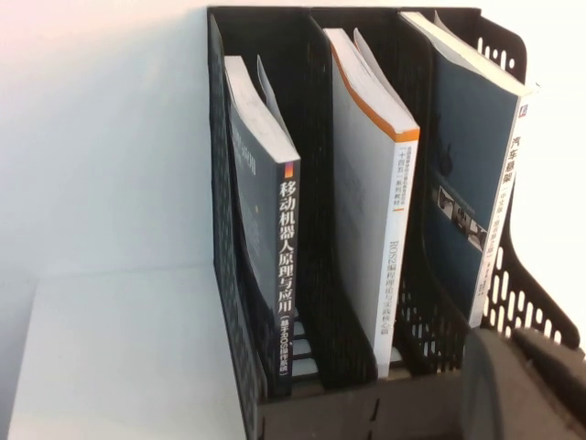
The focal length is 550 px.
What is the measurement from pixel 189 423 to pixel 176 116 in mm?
272

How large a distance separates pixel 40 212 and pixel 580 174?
60.7cm

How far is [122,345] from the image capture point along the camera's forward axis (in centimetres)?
52.1

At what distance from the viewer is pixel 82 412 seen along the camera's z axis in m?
0.46

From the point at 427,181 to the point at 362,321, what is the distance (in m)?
0.15

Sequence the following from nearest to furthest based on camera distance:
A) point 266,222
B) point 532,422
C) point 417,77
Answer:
1. point 532,422
2. point 266,222
3. point 417,77

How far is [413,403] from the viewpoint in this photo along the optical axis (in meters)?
0.41

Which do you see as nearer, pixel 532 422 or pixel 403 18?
pixel 532 422

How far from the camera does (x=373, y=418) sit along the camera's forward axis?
16.24 inches

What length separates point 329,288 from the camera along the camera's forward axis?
1.607ft

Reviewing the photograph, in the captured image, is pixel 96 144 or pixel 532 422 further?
pixel 96 144

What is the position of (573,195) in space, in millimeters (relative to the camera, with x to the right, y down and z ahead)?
(350, -39, 688)

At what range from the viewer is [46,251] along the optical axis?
560 mm

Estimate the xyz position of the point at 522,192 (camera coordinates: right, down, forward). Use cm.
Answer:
(27.9, -4.1, 66.7)

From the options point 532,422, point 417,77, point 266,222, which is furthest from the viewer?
point 417,77

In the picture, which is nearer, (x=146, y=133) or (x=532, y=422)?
(x=532, y=422)

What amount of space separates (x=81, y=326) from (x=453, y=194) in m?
0.36

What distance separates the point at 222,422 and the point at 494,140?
12.03 inches

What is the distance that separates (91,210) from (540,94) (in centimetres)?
48.2

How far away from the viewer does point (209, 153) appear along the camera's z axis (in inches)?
21.50

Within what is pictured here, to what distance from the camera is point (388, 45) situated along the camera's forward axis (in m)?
0.49

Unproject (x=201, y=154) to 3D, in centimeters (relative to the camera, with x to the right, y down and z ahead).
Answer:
(-8.7, -7.2, 54.5)

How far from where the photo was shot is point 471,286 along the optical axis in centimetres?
44.0
